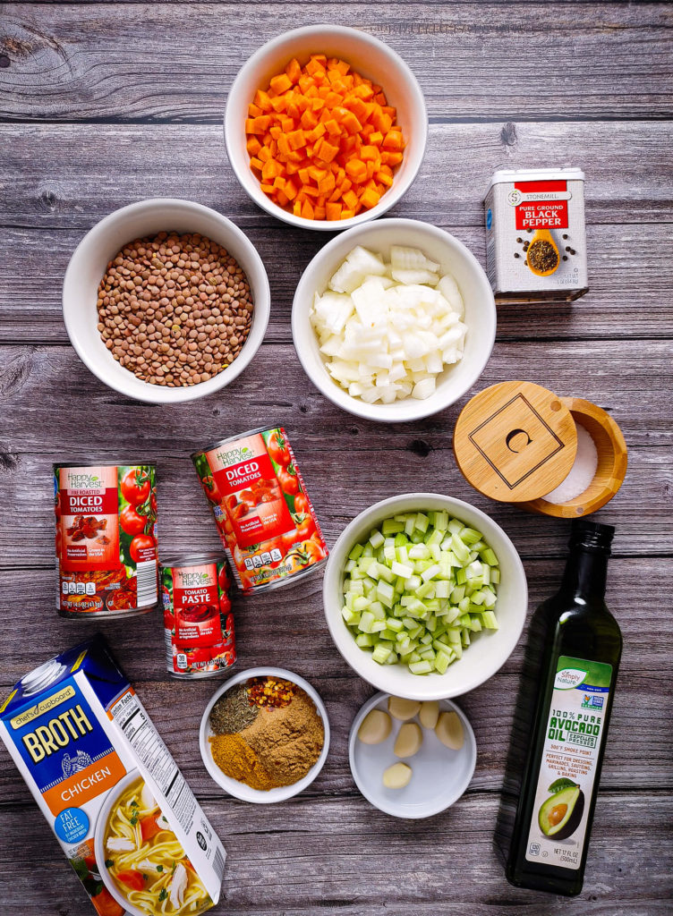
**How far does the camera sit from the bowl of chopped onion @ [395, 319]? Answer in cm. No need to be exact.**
53 centimetres

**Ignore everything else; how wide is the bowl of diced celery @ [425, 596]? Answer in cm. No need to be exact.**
15 centimetres

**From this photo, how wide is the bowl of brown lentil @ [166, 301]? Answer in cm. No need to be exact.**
15 centimetres

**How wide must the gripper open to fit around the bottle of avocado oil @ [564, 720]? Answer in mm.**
65 millimetres

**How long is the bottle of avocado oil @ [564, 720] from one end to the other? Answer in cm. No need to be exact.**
26 centimetres

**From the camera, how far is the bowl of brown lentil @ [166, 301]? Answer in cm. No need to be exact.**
56 centimetres

